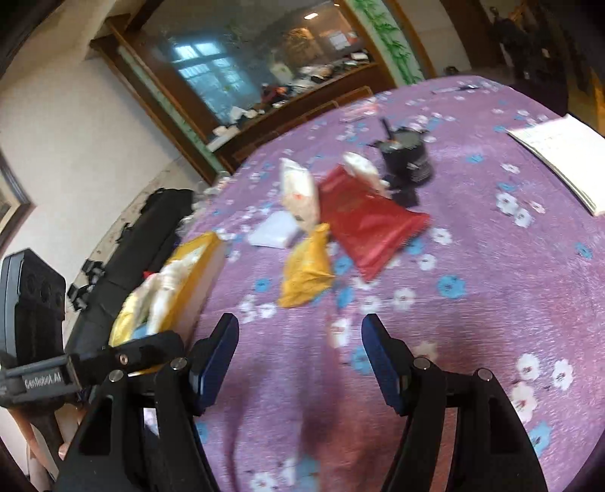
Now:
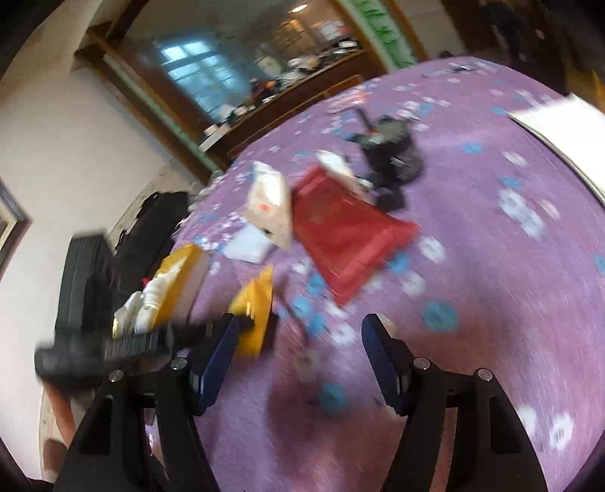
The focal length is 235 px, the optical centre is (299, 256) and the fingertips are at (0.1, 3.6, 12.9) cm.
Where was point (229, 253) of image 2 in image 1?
[252, 240]
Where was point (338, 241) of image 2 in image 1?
[364, 228]
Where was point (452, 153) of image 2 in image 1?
[457, 162]
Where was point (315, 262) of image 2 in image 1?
[342, 245]
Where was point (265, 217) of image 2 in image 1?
[299, 205]
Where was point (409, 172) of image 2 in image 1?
[421, 175]
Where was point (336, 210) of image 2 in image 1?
[361, 203]
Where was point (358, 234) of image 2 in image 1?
[382, 223]
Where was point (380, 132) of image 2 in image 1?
[398, 140]
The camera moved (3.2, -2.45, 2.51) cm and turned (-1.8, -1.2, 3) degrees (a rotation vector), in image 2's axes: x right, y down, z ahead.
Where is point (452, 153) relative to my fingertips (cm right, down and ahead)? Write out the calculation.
Match in image 1: (457, 162)
Lens distortion: too large to triangulate
Depth by eye ≈ 18.8 cm
Right of the camera ≈ 15.9 cm
Down from the camera ≈ -10.8 cm
From the fingertips = (right, down, depth) - fingertips = (15.9, -10.8, 18.8) - (0.1, 3.6, 12.9) = (15.8, -14.4, 5.9) cm
Between the fingers? no
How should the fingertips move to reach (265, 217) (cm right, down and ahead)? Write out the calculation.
Match in image 1: (299, 205)
Lens distortion: small
Without the rotation = (299, 205) rotated by (1.8, 1.2, -3) degrees = (301, 197)
Shift in x = 301 - 265 = 36 px
Pixels from centre = 301 - 299 = 2 px
Depth = (focal length * move right - pixels from centre * move ahead) / shift = (235 * 3.2 - 2 * 2.51) / 36 = (752 - 5.02) / 36 = 746.98 / 36 = 20.7 cm
Right of the camera = (x - centre x) * depth / focal length = (265 - 299) * 20.7 / 235 = -3.0 cm
Down from the camera = (y - centre y) * depth / focal length = (217 - 256) * 20.7 / 235 = -3.4 cm
From the fingertips = (right, down, depth) - fingertips = (-3.0, -3.4, 20.7) - (0.1, 3.6, 12.9) = (-3.1, -7.0, 7.8) cm
Between the fingers? no
